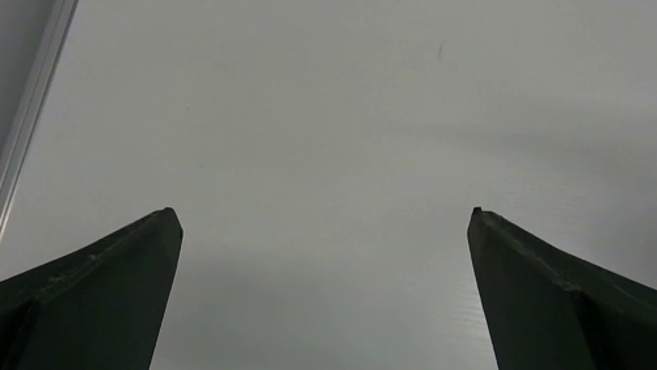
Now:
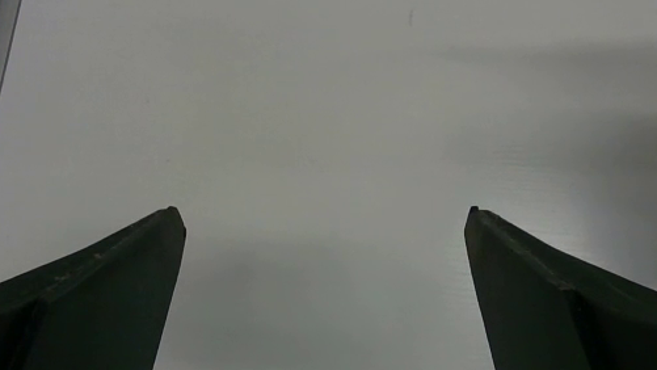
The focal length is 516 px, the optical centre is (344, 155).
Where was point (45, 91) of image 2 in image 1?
[91, 90]
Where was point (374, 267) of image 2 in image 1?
[389, 279]
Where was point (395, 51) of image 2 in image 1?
[423, 81]
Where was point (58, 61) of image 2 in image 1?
[106, 63]
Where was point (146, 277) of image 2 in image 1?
on the gripper
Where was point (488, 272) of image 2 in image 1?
on the gripper
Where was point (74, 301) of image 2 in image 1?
on the gripper
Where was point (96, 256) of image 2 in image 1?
on the gripper
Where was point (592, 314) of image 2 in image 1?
on the gripper
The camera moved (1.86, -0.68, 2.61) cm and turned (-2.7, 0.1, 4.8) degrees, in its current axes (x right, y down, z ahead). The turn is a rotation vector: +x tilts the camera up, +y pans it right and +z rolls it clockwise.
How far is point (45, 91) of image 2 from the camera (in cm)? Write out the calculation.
Match in image 1: (91, 90)
Lens distortion: small
With the camera's turn undone = (91, 90) rotated by (2.7, -0.1, -4.8) degrees = (83, 87)
Shift in x = 83 − 45 = 38 px
Pixels from centre = 83 − 344 = -261 px
Depth = (focal length × move right − pixels from centre × move ahead) ÷ shift = (516 × 1.86 − (-261) × 2.61) ÷ 38 = (959.76 − (-681.21)) ÷ 38 = 1640.97 ÷ 38 = 43.2 cm
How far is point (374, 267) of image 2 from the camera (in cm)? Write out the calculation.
Match in image 1: (389, 279)
Lens distortion: small
With the camera's turn undone = (389, 279) rotated by (2.7, -0.1, -4.8) degrees = (397, 249)
Shift in x = 397 − 374 = 23 px
Pixels from centre = 397 − 344 = 53 px
Depth = (focal length × move right − pixels from centre × move ahead) ÷ shift = (516 × 1.86 − 53 × 2.61) ÷ 23 = (959.76 − 138.33) ÷ 23 = 821.43 ÷ 23 = 35.7 cm
